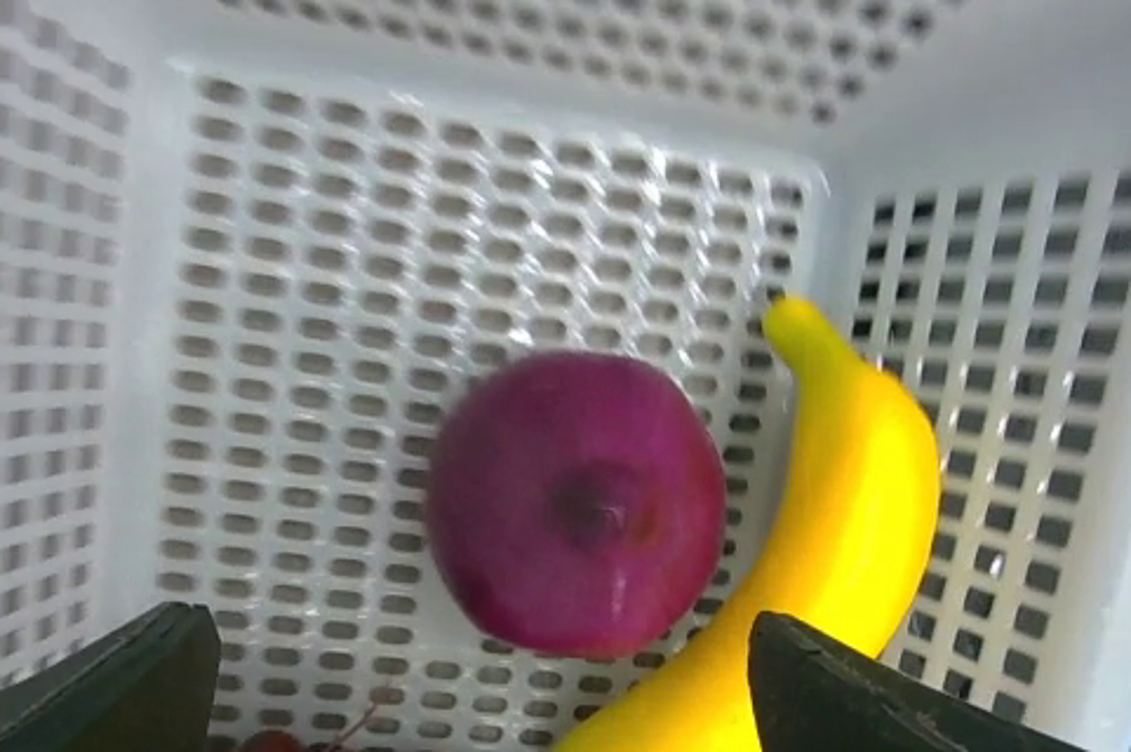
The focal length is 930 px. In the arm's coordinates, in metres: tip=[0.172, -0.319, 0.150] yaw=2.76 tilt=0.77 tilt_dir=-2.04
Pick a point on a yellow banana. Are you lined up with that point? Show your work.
Yellow banana: at (840, 565)
Where the gripper would land if lowered straight down: (458, 556)
Error right in the image ≈ 0.088 m
Error up in the image ≈ -0.001 m
Image right, in the arm's axes = (cos(yaw), sin(yaw)) = (cos(2.76), sin(2.76)) = (-0.928, 0.372)
Image up, in the arm's axes = (-sin(yaw), cos(yaw)) = (-0.372, -0.928)
Move = error right × image right + error up × image up = 0.088 × (-0.928, 0.372) + (-0.001) × (-0.372, -0.928) = (-0.081, 0.034) m
Target = tip + move = (0.172, -0.319) + (-0.081, 0.034) = (0.091, -0.285) m
Distance to move = √((-0.081)² + 0.034²) = 0.088 m
Lined up (within 0.02 m)? 0.088 ≥ 0.02, so no
